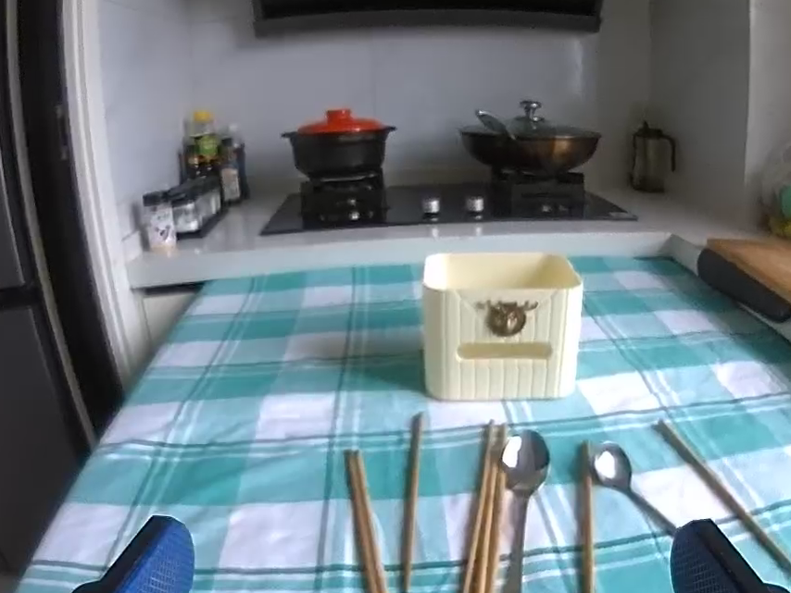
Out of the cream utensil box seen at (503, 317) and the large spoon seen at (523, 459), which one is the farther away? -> cream utensil box
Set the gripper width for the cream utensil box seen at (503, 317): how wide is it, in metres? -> 0.159
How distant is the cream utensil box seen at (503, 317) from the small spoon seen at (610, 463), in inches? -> 7.1
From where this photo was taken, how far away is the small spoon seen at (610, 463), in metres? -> 0.477
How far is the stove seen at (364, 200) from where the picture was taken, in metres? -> 1.180
